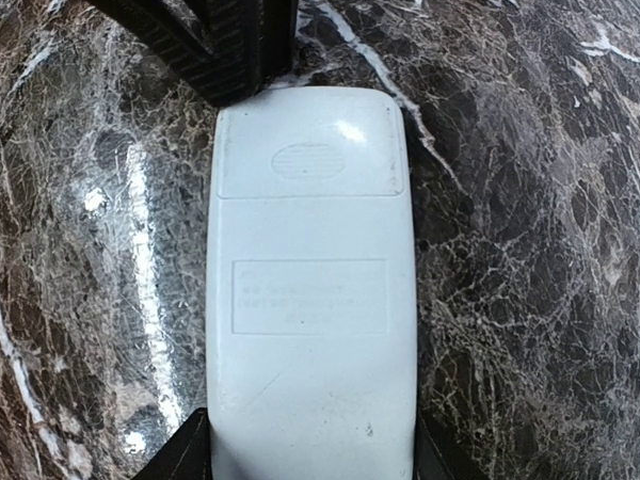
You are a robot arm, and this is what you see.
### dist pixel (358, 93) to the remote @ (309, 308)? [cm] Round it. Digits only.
6

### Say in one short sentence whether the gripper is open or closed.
The gripper is open, with its black fingers apart.

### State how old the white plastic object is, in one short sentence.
I can't tell its age from the photo.

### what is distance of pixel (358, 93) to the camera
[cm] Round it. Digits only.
10

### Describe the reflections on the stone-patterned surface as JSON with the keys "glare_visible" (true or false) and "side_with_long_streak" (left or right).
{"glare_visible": true, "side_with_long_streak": "left"}

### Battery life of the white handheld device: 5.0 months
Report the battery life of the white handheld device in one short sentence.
The white handheld device has a battery life of 5.0 months.

